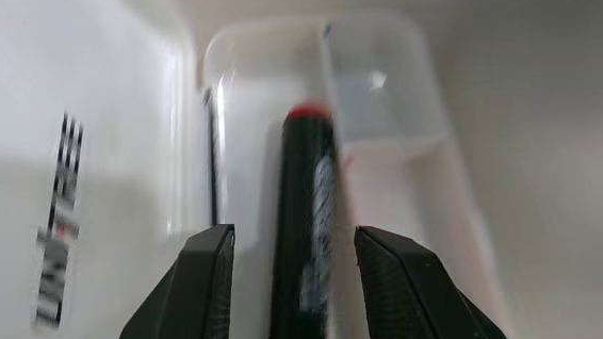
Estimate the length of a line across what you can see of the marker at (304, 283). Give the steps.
Actual span ≈ 1.6 cm
Edges: (273, 282), (327, 285)
Span in the image = √((327 - 273)² + (285 - 282)²) = 54 px
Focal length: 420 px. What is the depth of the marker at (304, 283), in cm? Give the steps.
Distance from the camera = focal length × actual span / span in the image = 420 × 1.6 / 54 = 12.4 cm
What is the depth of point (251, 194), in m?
0.150
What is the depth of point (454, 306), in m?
0.067
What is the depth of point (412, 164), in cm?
15.1
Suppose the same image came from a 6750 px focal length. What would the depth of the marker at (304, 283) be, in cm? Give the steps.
Distance from the camera = focal length × actual span / span in the image = 6750 × 1.6 / 54 = 200.0 cm
